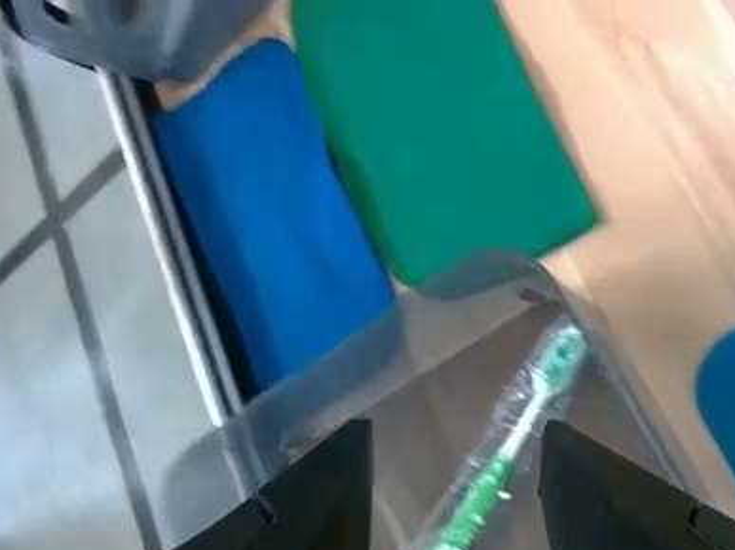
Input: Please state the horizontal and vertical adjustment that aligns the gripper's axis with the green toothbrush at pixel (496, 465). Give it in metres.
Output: right: 0.025 m, down: 0.085 m
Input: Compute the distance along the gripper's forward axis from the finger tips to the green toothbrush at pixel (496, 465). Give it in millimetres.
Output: 139 mm
